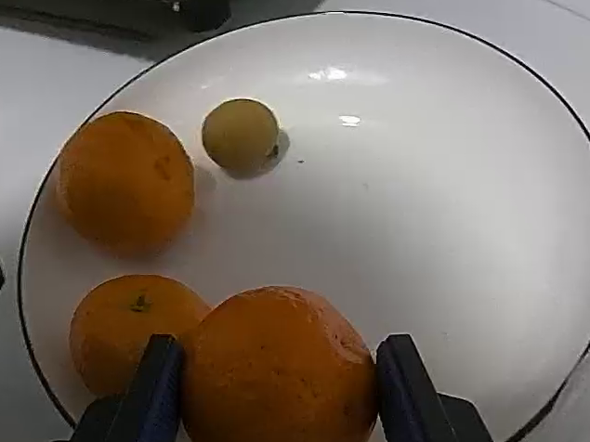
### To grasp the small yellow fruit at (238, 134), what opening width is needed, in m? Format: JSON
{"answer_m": 0.025}

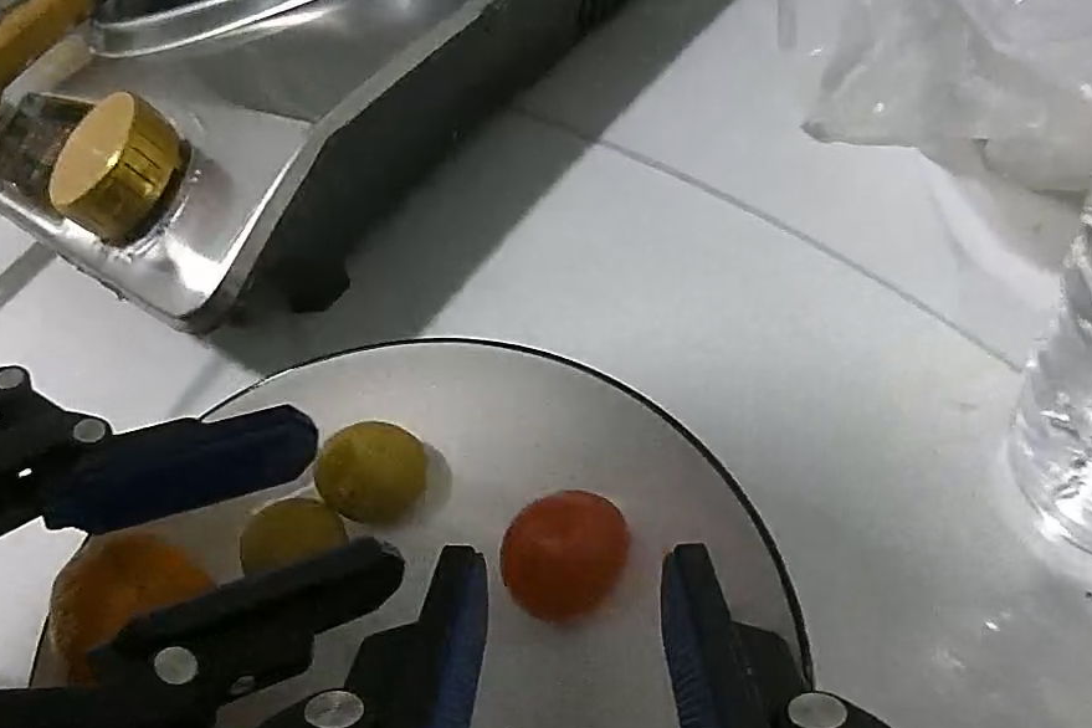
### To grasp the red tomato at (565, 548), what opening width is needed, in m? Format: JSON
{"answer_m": 0.025}

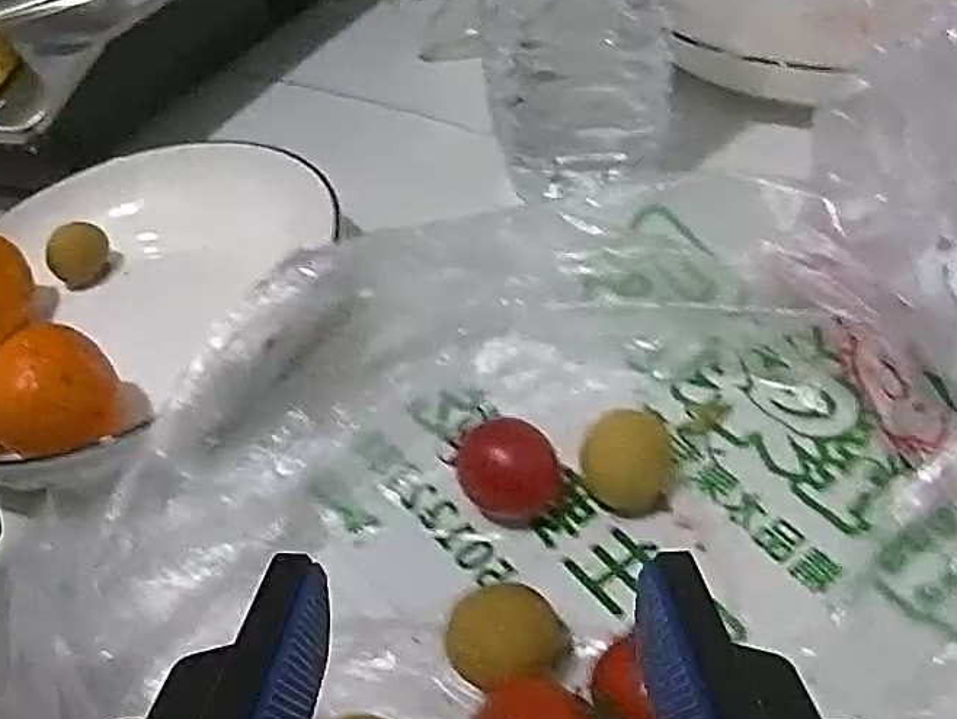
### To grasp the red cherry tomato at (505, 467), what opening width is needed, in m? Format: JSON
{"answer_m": 0.025}

